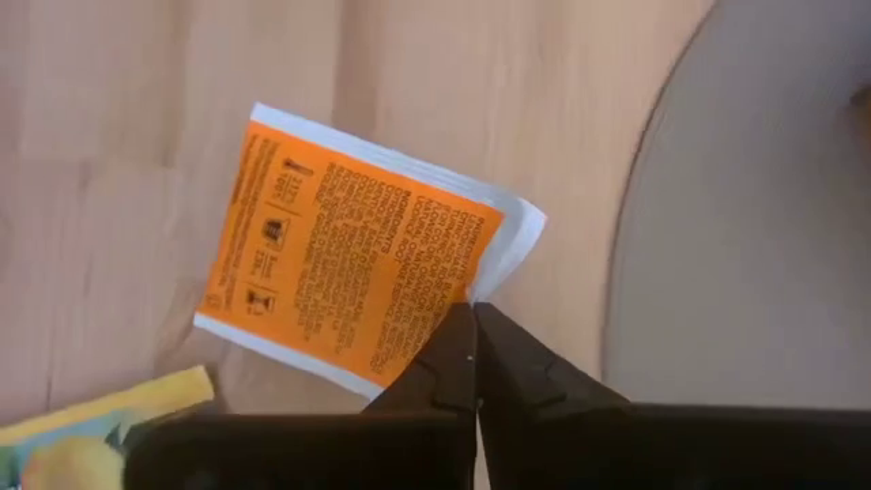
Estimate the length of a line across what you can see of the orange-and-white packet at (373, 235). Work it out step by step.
Real size: about 6.4 cm
Opposite edges: (324, 376), (402, 155)
Apparent size = sqrt((402 - 324)^2 + (376 - 155)^2) = 234 px
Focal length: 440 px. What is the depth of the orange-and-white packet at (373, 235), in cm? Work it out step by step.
Distance = focal length * real size / apparent size = 440 * 6.4 / 234 = 12.0 cm
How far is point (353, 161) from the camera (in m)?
0.110
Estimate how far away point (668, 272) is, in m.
0.143
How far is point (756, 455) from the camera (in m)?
0.036
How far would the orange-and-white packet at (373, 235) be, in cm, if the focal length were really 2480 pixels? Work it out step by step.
Distance = focal length * real size / apparent size = 2480 * 6.4 / 234 = 67.8 cm
